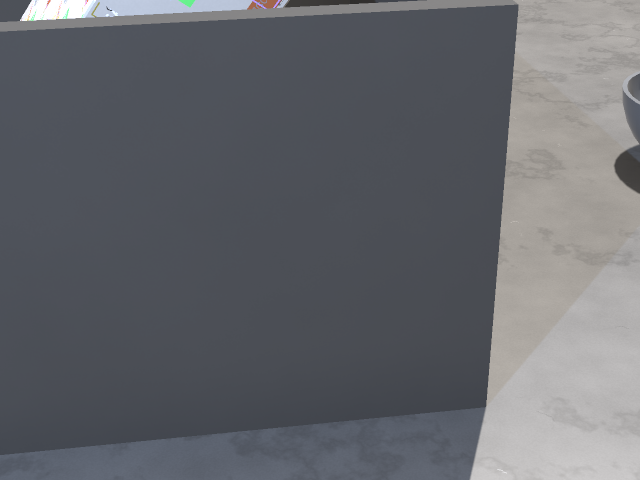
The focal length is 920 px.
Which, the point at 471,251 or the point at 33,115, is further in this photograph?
the point at 471,251

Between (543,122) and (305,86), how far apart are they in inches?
16.18

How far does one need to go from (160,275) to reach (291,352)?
62 mm

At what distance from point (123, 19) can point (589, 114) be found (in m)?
0.479

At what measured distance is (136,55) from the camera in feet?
0.985

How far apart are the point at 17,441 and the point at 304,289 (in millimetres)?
131

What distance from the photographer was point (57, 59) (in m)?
0.297

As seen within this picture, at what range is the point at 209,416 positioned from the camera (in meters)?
0.372

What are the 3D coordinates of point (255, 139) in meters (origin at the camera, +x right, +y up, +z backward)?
(-0.022, 0.035, -0.319)

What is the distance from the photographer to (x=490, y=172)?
337 mm

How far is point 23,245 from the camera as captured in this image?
1.071 feet

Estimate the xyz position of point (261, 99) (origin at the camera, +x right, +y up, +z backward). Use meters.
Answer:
(-0.020, 0.048, -0.313)

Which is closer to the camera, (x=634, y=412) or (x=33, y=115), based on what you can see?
(x=33, y=115)

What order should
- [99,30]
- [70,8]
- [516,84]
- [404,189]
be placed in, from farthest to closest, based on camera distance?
[516,84] → [70,8] → [404,189] → [99,30]

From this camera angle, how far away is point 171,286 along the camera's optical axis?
0.342 metres

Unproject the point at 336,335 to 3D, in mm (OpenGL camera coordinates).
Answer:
(7, -38, -361)

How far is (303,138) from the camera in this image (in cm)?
32.1

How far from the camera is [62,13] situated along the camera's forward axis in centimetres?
38.1

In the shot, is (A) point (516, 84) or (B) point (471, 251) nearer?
(B) point (471, 251)

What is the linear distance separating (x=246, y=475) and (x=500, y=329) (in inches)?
5.97

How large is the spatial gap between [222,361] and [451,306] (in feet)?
0.305

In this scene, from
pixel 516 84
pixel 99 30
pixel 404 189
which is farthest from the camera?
pixel 516 84

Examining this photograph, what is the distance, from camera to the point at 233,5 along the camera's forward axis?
1.087ft
